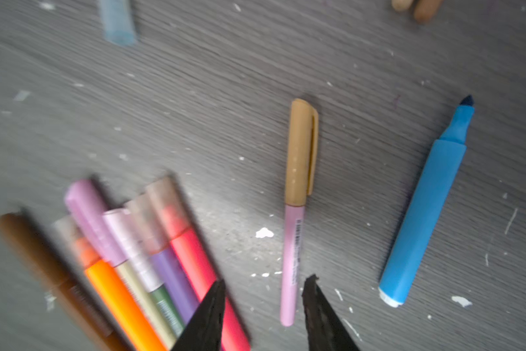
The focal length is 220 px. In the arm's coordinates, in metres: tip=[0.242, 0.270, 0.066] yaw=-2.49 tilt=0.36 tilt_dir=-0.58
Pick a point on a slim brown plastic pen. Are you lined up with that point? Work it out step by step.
Slim brown plastic pen: at (14, 227)
Going straight down, the gripper lands at: (273, 235)
Offset right in the image ≈ -0.179 m
Offset up in the image ≈ 0.004 m
Image right, in the arm's axes = (cos(yaw), sin(yaw)) = (cos(-2.49), sin(-2.49)) = (-0.795, -0.606)
Image up, in the arm's axes = (-sin(yaw), cos(yaw)) = (0.606, -0.795)
Move = offset right × image right + offset up × image up = -0.179 × (-0.795, -0.606) + 0.004 × (0.606, -0.795) = (0.145, 0.105) m
Target = tip + move = (0.242, 0.270) + (0.145, 0.105) = (0.387, 0.375) m
Length of the move = √(0.145² + 0.105²) = 0.179 m
Lined up (within 0.02 m)? 0.179 ≥ 0.02, so no
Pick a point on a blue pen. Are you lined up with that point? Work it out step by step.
Blue pen: at (446, 156)
Going straight down, the gripper lands at: (273, 235)
Offset right in the image ≈ 0.097 m
Offset up in the image ≈ 0.051 m
Image right, in the arm's axes = (cos(yaw), sin(yaw)) = (cos(-2.49), sin(-2.49)) = (-0.795, -0.606)
Image up, in the arm's axes = (-sin(yaw), cos(yaw)) = (0.606, -0.795)
Move = offset right × image right + offset up × image up = 0.097 × (-0.795, -0.606) + 0.051 × (0.606, -0.795) = (-0.046, -0.099) m
Target = tip + move = (0.242, 0.270) + (-0.046, -0.099) = (0.196, 0.171) m
Length of the move = √((-0.046)² + (-0.099)²) = 0.109 m
Lined up (within 0.02 m)? 0.109 ≥ 0.02, so no
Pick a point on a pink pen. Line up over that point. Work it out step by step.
Pink pen: at (304, 115)
Going straight down, the gripper lands at: (273, 235)
Offset right in the image ≈ 0.018 m
Offset up in the image ≈ 0.072 m
Image right, in the arm's axes = (cos(yaw), sin(yaw)) = (cos(-2.49), sin(-2.49)) = (-0.795, -0.606)
Image up, in the arm's axes = (-sin(yaw), cos(yaw)) = (0.606, -0.795)
Move = offset right × image right + offset up × image up = 0.018 × (-0.795, -0.606) + 0.072 × (0.606, -0.795) = (0.029, -0.068) m
Target = tip + move = (0.242, 0.270) + (0.029, -0.068) = (0.271, 0.202) m
Length of the move = √(0.029² + (-0.068)²) = 0.074 m
Lined up before the move (within 0.02 m)? 0.074 ≥ 0.02, so no
